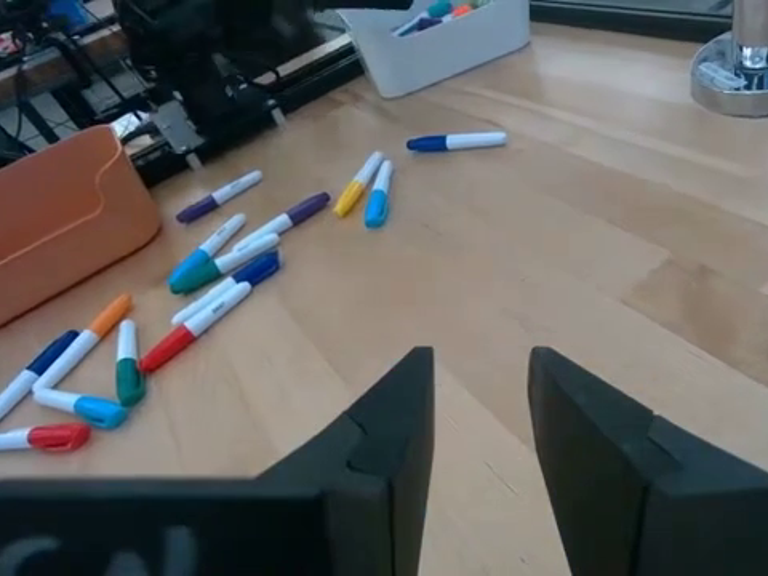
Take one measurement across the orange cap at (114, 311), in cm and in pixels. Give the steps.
Physical span ≈ 3.5 cm
Opposite edges: (94, 332), (130, 296)
Span in pixels = √((130 − 94)² + (332 − 296)²) = 51 px
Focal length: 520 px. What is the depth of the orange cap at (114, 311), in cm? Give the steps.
Depth = focal length × physical span / span in pixels = 520 × 3.5 / 51 = 35.7 cm
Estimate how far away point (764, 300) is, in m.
0.253
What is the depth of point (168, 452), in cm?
28.2
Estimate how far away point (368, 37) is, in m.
0.512
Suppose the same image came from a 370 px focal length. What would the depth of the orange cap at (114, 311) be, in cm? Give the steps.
Depth = focal length × physical span / span in pixels = 370 × 3.5 / 51 = 25.4 cm
